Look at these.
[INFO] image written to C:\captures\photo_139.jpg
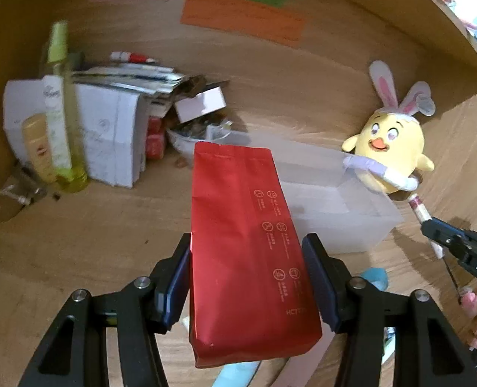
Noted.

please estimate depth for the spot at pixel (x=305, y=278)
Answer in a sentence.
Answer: The spot at pixel (x=305, y=278) sits about 9.5 cm away.
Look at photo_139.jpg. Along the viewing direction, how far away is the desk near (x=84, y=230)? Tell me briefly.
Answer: Looks like 22.1 cm.
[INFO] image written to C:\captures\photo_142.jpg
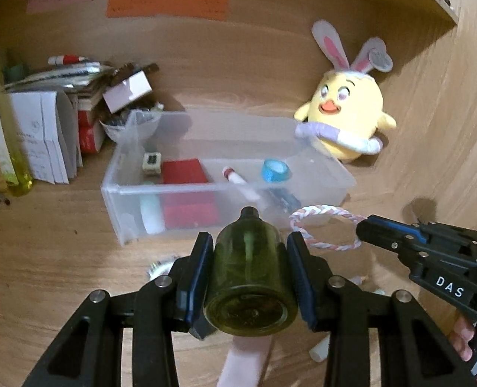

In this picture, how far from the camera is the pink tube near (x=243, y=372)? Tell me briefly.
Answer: Around 13.3 cm.
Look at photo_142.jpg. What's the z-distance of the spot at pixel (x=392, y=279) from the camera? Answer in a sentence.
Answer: The spot at pixel (x=392, y=279) sits about 22.1 cm away.
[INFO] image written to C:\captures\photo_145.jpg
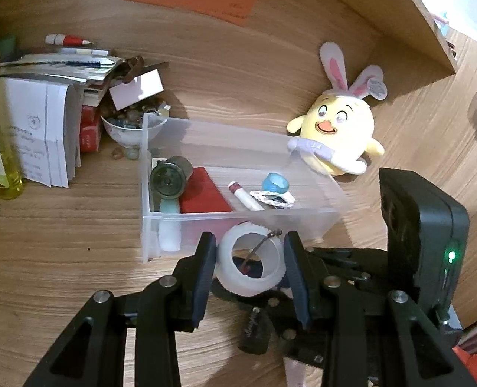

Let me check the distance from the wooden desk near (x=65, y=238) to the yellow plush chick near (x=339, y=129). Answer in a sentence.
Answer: The distance is about 45.2 cm.
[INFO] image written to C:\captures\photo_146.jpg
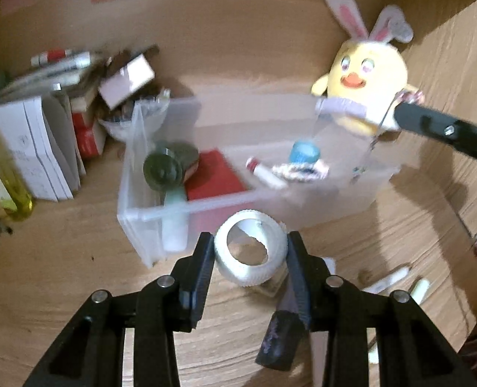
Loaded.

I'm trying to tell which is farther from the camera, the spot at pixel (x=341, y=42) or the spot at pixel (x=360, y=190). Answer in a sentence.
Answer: The spot at pixel (x=341, y=42) is further.
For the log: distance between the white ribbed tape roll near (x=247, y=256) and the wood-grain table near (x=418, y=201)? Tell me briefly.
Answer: Roughly 27.4 cm in a straight line.
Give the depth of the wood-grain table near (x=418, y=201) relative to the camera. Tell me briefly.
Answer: Close to 26.8 cm.
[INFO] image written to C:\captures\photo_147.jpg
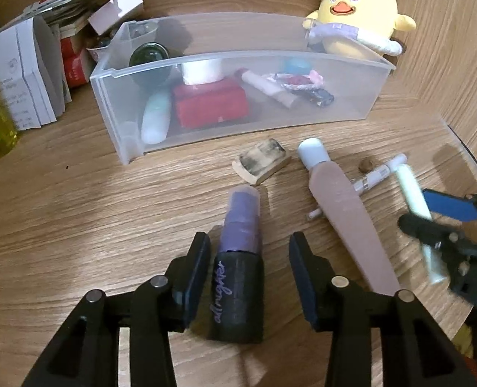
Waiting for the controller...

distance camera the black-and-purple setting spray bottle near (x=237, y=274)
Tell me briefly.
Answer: 9.9 cm from the camera.
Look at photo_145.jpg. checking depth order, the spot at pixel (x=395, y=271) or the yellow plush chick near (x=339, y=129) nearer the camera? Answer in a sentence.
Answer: Pretty sure it's the spot at pixel (x=395, y=271).
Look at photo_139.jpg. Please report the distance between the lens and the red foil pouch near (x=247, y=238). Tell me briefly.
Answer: About 10.1 cm.
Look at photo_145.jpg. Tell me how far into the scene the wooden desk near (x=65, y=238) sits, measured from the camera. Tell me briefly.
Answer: Approximately 18.8 cm.
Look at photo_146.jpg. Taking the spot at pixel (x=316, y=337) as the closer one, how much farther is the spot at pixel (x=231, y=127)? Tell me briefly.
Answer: Around 14.7 cm deeper.
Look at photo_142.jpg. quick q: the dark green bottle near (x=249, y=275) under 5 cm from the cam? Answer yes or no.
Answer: no
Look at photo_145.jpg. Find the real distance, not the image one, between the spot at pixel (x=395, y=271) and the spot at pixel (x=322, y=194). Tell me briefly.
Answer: Just about 23.2 cm.
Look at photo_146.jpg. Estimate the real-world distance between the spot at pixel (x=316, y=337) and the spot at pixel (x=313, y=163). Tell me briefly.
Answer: Around 20.8 cm.
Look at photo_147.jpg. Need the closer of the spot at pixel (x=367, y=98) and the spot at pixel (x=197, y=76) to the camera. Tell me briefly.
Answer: The spot at pixel (x=197, y=76), I think.
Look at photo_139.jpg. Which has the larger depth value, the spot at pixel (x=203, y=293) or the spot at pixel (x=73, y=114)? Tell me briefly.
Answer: Looks like the spot at pixel (x=73, y=114).
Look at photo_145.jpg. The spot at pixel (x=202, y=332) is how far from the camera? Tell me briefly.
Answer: Roughly 18.1 cm.
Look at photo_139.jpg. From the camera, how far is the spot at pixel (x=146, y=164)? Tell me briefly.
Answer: Approximately 33.8 cm.
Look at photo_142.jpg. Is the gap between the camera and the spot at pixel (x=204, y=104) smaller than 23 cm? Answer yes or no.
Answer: no
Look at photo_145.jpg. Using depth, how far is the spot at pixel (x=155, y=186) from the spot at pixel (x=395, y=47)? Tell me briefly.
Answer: Around 54.9 cm, point to point.
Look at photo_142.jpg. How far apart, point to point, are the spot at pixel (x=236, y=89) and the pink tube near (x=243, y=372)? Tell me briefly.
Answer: Around 43.0 cm.
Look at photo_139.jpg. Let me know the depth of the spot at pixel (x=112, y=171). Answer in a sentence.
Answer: It's roughly 27.1 cm from the lens.
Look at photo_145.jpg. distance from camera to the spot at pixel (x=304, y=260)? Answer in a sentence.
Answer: I'd say 9.5 cm.
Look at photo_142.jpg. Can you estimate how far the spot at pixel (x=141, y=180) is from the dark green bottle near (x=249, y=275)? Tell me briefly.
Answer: Somewhere around 24.4 cm.
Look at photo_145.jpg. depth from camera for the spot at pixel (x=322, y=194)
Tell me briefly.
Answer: Roughly 32.9 cm.
